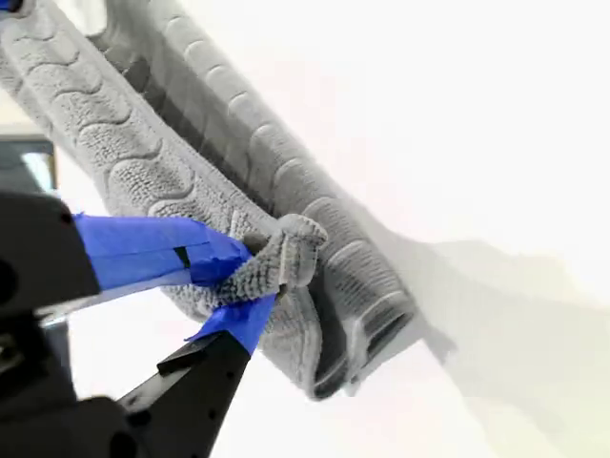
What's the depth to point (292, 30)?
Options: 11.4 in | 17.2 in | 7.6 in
7.6 in
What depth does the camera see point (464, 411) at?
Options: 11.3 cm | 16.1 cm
16.1 cm
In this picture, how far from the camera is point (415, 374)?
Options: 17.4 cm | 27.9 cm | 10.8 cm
17.4 cm
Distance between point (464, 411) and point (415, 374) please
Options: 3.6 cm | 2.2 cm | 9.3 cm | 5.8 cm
2.2 cm
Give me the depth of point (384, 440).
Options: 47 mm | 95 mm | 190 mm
190 mm
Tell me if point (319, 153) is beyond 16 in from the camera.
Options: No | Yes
No
